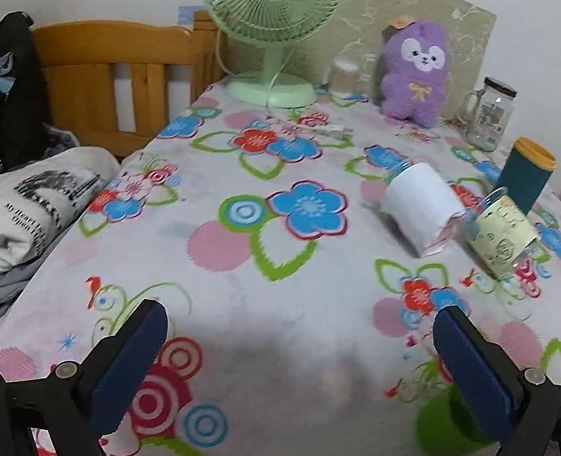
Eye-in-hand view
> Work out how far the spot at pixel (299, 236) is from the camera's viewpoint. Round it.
About 29 cm.
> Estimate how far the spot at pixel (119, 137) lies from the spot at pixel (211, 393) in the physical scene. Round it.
Approximately 78 cm.
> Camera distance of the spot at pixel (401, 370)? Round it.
It's 20 cm away.
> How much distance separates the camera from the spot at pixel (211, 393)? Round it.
About 18 cm.
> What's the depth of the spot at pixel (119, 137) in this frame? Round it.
I'd estimate 76 cm.
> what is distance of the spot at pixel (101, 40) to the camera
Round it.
58 cm, roughly.
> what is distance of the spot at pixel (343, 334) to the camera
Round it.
Somewhere near 22 cm.
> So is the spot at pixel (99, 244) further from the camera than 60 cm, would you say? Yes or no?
no
